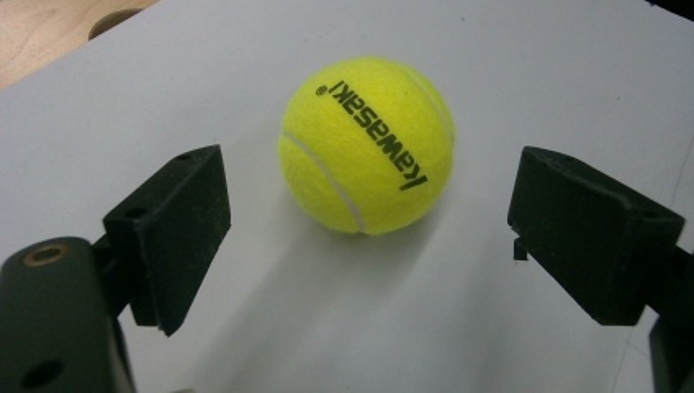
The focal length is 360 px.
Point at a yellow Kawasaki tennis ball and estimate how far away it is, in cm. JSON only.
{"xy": [367, 136], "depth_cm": 10.8}
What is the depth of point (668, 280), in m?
0.07
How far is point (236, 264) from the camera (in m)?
0.14
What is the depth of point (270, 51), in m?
0.20
